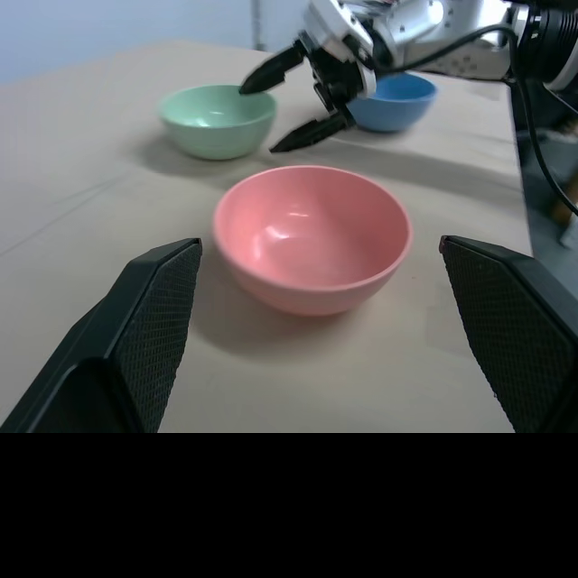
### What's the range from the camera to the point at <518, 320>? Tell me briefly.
Roughly 6.8 cm.

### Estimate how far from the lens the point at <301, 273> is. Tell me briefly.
It's 26.2 cm away.

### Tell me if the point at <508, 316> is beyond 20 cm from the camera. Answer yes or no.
No.

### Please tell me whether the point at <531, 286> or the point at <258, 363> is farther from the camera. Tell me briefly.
The point at <258, 363>, by depth.

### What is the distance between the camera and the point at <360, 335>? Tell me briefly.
Somewhere near 22.6 cm.

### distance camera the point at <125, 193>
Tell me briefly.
About 34.6 cm.

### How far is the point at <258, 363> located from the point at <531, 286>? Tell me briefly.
It's about 17.2 cm.

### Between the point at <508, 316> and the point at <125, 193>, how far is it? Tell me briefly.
Just about 34.5 cm.

